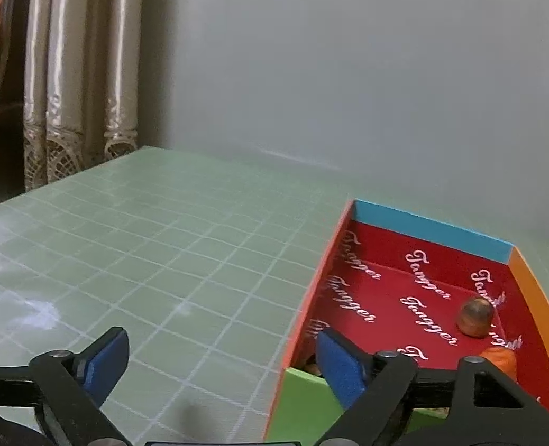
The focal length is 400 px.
The brownish fruit at (475, 317) sits 10.8 in from the camera.
In the comparison between the spot at (325, 398) and the spot at (401, 11), the closer to the camera is the spot at (325, 398).
From the viewpoint of this photo, the spot at (322, 106) is 23.8 in away.
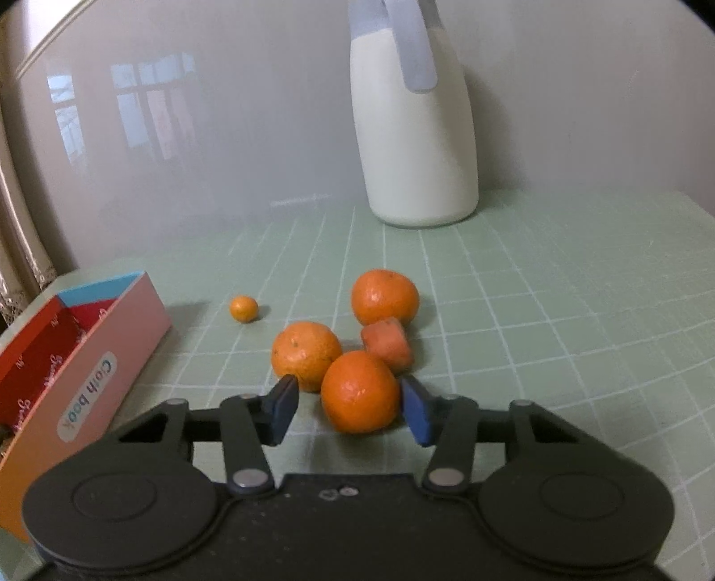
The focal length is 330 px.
The tiny orange fruit at (244, 309) sits 9.8 in from the camera.
In the comparison between the white thermos jug at (414, 134) and the box at (90, 385), the closer to the camera is the box.
From the viewpoint of this photo, the spot at (498, 170) is 16.1 in away.
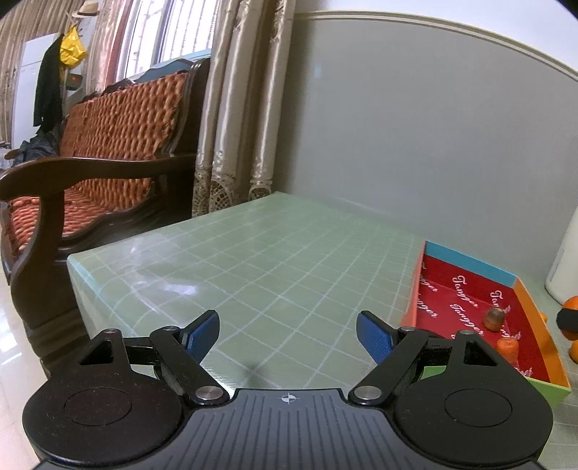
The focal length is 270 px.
The brownish fruit at (495, 318) sits 10.0 in from the camera.
In the comparison between the wooden sofa at (108, 152) and the green gridded table at (253, 260), the closer to the camera is the green gridded table.
From the viewpoint of this photo, the small orange fruit at (507, 347) is 8.1 in away.
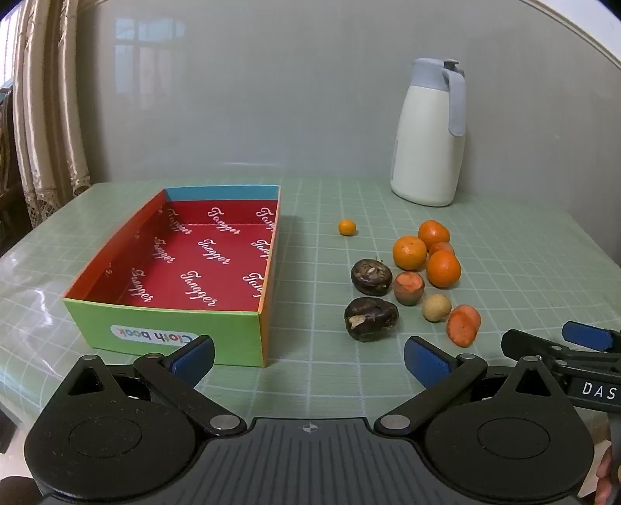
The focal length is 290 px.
The grey-blue lid at (428, 74) sits 14.6 in from the camera.
In the comparison between the open cardboard box at (170, 333) and the tan round fruit at (436, 308), the closer to the camera is the open cardboard box.
From the viewpoint of this photo, the spot at (177, 476) is 1.6 in away.
